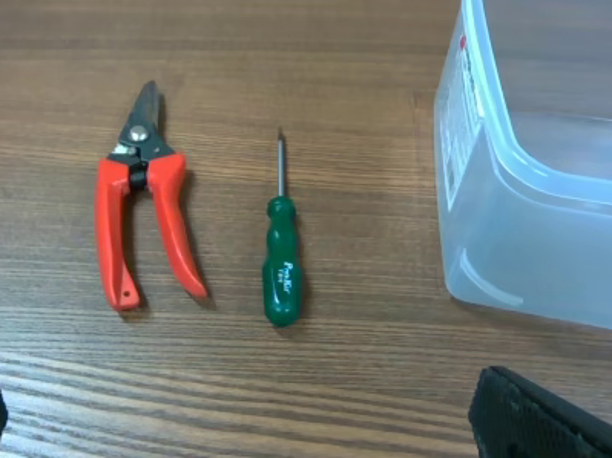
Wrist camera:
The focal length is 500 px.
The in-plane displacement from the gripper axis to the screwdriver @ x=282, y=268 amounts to 0.8 inches right and 2.1 inches down.
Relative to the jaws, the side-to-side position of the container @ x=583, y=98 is 8.7 inches right.
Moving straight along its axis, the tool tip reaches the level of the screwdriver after 5.1 inches.
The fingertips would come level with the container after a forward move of 9.8 inches.
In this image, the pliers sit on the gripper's left.
